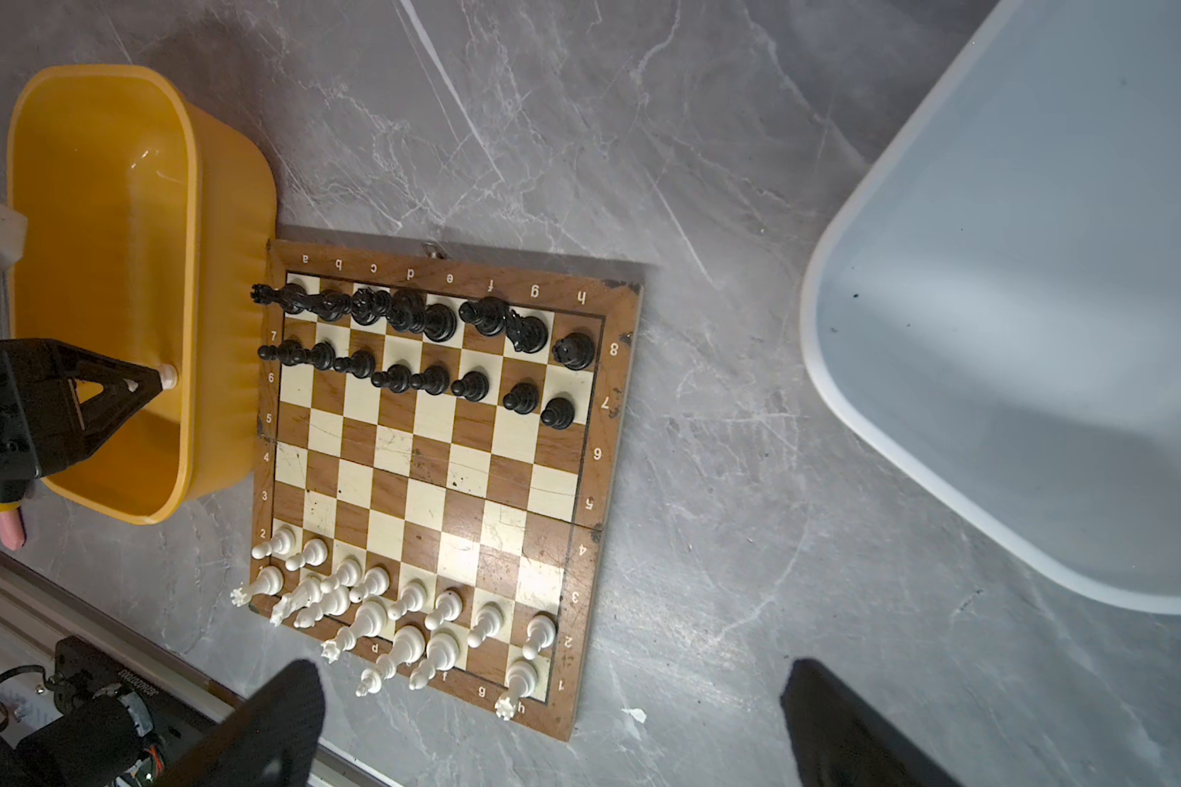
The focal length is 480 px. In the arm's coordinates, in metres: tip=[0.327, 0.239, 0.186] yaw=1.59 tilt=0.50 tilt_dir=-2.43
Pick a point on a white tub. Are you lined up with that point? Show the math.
White tub: at (837, 243)
Going straight down, the gripper lands at: (654, 485)
Error right in the image ≈ 0.069 m
Error up in the image ≈ 0.098 m
Image right, in the arm's axes = (cos(yaw), sin(yaw)) = (cos(1.59), sin(1.59)) = (-0.019, 1.000)
Image up, in the arm's axes = (-sin(yaw), cos(yaw)) = (-1.000, -0.019)
Move = error right × image right + error up × image up = 0.069 × (-0.019, 1.000) + 0.098 × (-1.000, -0.019) = (-0.099, 0.067) m
New position = tip + move = (0.327, 0.239) + (-0.099, 0.067) = (0.228, 0.306) m
Length of the move = √((-0.099)² + 0.067²) = 0.120 m
Lined up (within 0.02 m)? 0.120 ≥ 0.02, so no
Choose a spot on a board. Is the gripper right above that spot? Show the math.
Board: at (431, 472)
Going straight down, the gripper lands at: (654, 485)
Error right in the image ≈ -0.126 m
Error up in the image ≈ 0.002 m
Image right, in the arm's axes = (cos(yaw), sin(yaw)) = (cos(1.59), sin(1.59)) = (-0.019, 1.000)
Image up, in the arm's axes = (-sin(yaw), cos(yaw)) = (-1.000, -0.019)
Move = error right × image right + error up × image up = -0.126 × (-0.019, 1.000) + 0.002 × (-1.000, -0.019) = (0.000, -0.126) m
New position = tip + move = (0.327, 0.239) + (0.000, -0.126) = (0.327, 0.113) m
Length of the move = √(0.000² + (-0.126)²) = 0.126 m
Lined up (within 0.02 m)? 0.126 ≥ 0.02, so no
